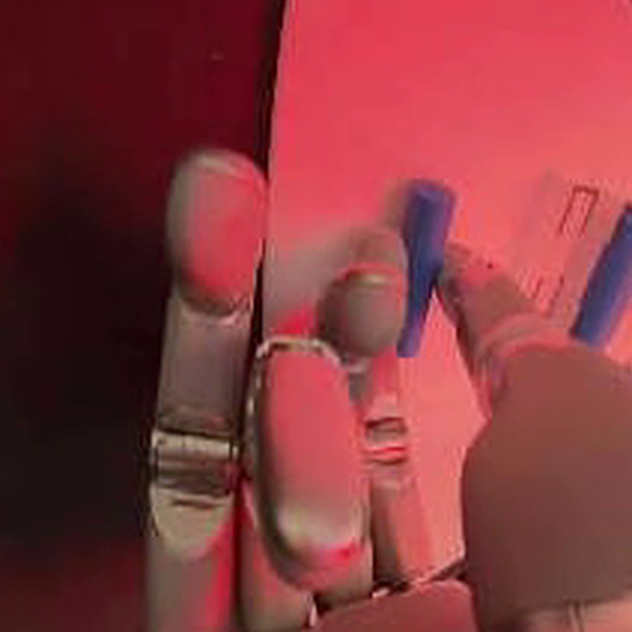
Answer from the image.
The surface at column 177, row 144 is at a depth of 0.095 m.
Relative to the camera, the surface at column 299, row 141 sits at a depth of 0.103 m.
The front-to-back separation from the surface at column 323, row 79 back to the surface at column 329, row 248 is 0.025 m.
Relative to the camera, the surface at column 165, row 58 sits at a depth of 0.084 m.
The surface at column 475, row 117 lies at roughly 0.116 m from the camera.
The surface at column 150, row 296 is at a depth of 0.111 m.
